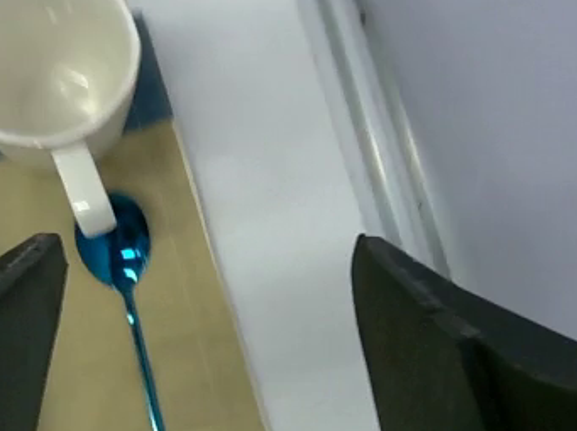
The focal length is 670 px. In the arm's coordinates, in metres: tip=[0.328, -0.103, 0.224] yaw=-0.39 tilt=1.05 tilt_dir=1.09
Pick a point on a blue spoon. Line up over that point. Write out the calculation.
Blue spoon: pixel (114, 256)
Spot straight below the gripper: (146, 266)
Gap right in the image ≈ -0.017 m
Gap up in the image ≈ 0.005 m
Image right, in the arm's axes = (cos(yaw), sin(yaw)) = (cos(-0.39), sin(-0.39)) = (0.925, -0.380)
Image up, in the arm's axes = (-sin(yaw), cos(yaw)) = (0.380, 0.925)
Move = gap right × image right + gap up × image up = -0.017 × (0.925, -0.380) + 0.005 × (0.380, 0.925) = (-0.014, 0.011) m
Target = tip + move = (0.328, -0.103) + (-0.014, 0.011) = (0.314, -0.092) m
Distance to move = √((-0.014)² + 0.011²) = 0.018 m
Lined up to begin with (within 0.02 m)? 0.018 < 0.02, so yes
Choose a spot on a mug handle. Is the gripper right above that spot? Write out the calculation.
Mug handle: pixel (76, 168)
Spot straight below the gripper: (146, 266)
Gap right in the image ≈ -0.034 m
Gap up in the image ≈ 0.038 m
Image right, in the arm's axes = (cos(yaw), sin(yaw)) = (cos(-0.39), sin(-0.39)) = (0.925, -0.380)
Image up, in the arm's axes = (-sin(yaw), cos(yaw)) = (0.380, 0.925)
Move = gap right × image right + gap up × image up = -0.034 × (0.925, -0.380) + 0.038 × (0.380, 0.925) = (-0.017, 0.048) m
Target = tip + move = (0.328, -0.103) + (-0.017, 0.048) = (0.311, -0.055) m
Distance to move = √((-0.017)² + 0.048²) = 0.051 m
Lined up (within 0.02 m)? 0.051 ≥ 0.02, so no
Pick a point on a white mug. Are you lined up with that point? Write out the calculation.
White mug: pixel (34, 46)
Spot straight below the gripper: (146, 266)
Gap right in the image ≈ -0.058 m
Gap up in the image ≈ 0.101 m
Image right, in the arm's axes = (cos(yaw), sin(yaw)) = (cos(-0.39), sin(-0.39)) = (0.925, -0.380)
Image up, in the arm's axes = (-sin(yaw), cos(yaw)) = (0.380, 0.925)
Move = gap right × image right + gap up × image up = -0.058 × (0.925, -0.380) + 0.101 × (0.380, 0.925) = (-0.015, 0.115) m
Target = tip + move = (0.328, -0.103) + (-0.015, 0.115) = (0.313, 0.012) m
Distance to move = √((-0.015)² + 0.115²) = 0.116 m
Lined up (within 0.02 m)? 0.116 ≥ 0.02, so no
